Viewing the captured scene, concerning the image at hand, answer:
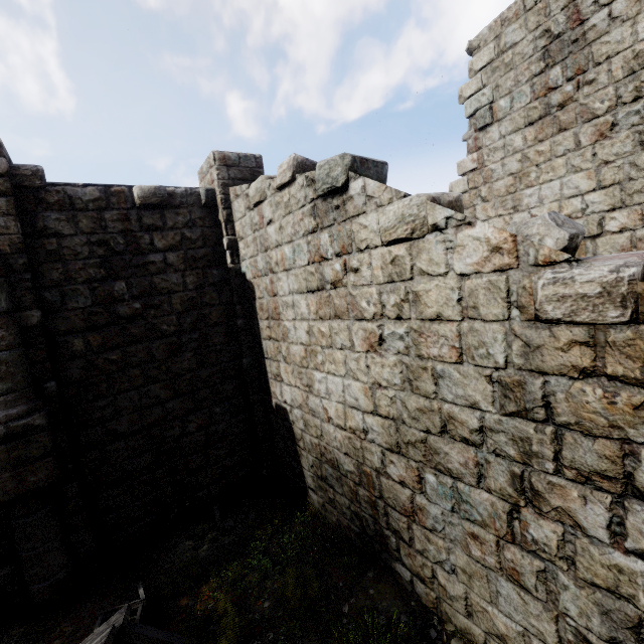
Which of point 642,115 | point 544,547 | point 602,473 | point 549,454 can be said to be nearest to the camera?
point 602,473

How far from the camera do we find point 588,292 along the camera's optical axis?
8.07 feet

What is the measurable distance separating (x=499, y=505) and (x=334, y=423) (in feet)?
9.21

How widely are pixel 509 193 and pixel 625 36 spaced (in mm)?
2804

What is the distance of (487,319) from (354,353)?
2.12m

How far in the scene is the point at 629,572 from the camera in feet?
8.58

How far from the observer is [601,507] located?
2.69 m

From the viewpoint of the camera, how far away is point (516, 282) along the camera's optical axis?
114 inches

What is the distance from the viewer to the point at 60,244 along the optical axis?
6.26m

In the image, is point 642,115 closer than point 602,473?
No

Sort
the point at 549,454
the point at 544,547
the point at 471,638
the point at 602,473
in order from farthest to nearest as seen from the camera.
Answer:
1. the point at 471,638
2. the point at 544,547
3. the point at 549,454
4. the point at 602,473

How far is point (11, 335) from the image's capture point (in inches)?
216

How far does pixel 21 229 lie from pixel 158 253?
88.7 inches

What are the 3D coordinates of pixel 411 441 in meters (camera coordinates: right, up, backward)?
(1.18, -1.58, -4.27)

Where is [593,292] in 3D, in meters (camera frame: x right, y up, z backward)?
(2.05, 0.22, -2.44)

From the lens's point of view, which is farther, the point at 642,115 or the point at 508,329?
the point at 642,115

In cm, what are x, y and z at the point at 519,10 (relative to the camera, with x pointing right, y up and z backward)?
(399, 629, -650)

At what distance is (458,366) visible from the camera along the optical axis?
352cm

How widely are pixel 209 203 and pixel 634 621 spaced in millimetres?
9011

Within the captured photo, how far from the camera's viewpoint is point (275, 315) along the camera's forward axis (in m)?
6.86

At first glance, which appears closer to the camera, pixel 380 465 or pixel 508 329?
pixel 508 329

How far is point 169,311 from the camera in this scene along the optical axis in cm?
735

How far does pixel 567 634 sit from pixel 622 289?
334 centimetres
